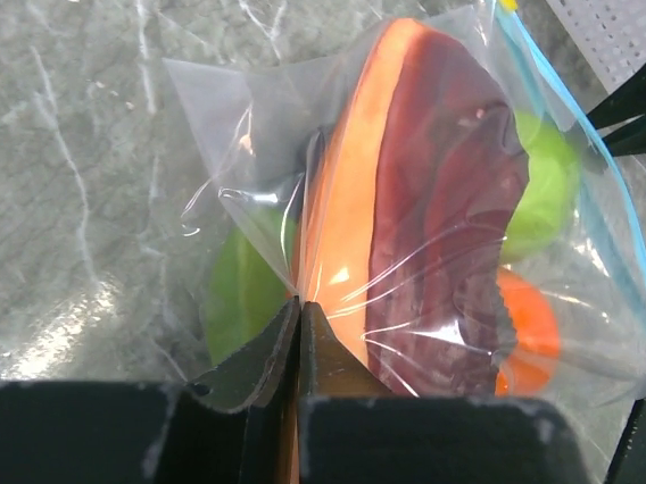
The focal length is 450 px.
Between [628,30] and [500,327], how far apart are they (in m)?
0.361

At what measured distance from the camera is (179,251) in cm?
21.4

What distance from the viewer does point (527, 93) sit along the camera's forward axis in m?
0.248

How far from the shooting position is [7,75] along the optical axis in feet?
0.653

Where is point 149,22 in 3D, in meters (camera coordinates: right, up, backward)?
(-0.089, 0.113, -0.230)

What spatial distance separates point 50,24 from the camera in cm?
21.1

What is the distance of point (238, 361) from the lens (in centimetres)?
9.1

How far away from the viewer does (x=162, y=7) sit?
23.4 centimetres

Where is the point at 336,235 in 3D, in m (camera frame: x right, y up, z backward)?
(0.005, 0.002, -0.162)

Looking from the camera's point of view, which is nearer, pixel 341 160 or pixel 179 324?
pixel 341 160

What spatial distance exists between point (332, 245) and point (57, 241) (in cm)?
12.5

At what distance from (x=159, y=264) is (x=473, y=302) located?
14.2cm

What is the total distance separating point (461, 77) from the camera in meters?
0.200

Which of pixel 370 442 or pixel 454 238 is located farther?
pixel 454 238

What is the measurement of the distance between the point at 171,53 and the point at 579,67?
31.9 cm

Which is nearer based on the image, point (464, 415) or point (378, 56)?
point (464, 415)

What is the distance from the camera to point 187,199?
0.722ft

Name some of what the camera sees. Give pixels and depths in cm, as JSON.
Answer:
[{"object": "zip-top bag", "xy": [242, 130], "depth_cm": 23.9}]
